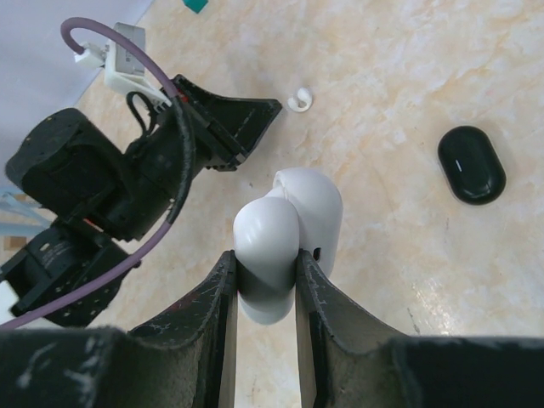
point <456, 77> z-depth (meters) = 0.322
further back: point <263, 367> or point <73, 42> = point <263, 367>
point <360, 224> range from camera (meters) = 0.356
